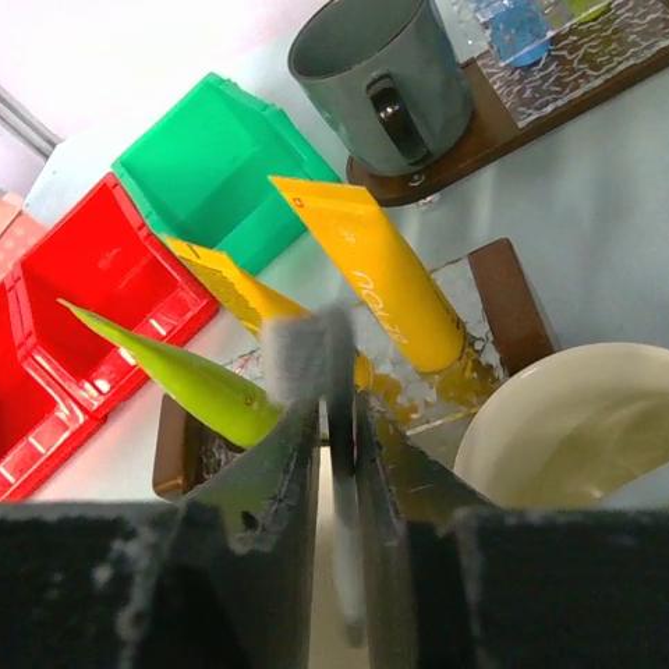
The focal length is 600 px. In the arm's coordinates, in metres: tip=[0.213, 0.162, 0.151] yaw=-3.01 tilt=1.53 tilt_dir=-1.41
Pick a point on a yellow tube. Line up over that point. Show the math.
Yellow tube: at (371, 254)
Where the gripper would land: (528, 553)
Error right in the image ≈ 0.002 m
Error up in the image ≈ 0.066 m
Image right, in the arm's axes = (cos(yaw), sin(yaw)) = (cos(-3.01), sin(-3.01)) = (-0.991, -0.131)
Image up, in the arm's axes = (-sin(yaw), cos(yaw)) = (0.131, -0.991)
Move = error right · image right + error up · image up = 0.002 · (-0.991, -0.131) + 0.066 · (0.131, -0.991) = (0.007, -0.066) m
New position = tip + move = (0.213, 0.162) + (0.007, -0.066) = (0.220, 0.096) m
Distance to move = √(0.007² + (-0.066)²) = 0.066 m
Already lined up (within 0.02 m)? 0.066 ≥ 0.02, so no
